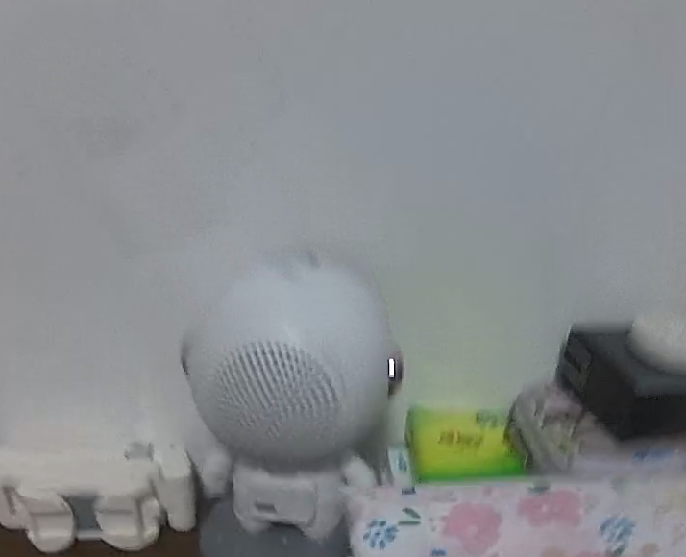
white wall position in the image ... 402,6
white robot figurine position in the image ... 292,411
Euclidean pixel 464,380–pixel 543,261 ... 64 mm
viewer distance to pixel 236,157 ... 277 mm
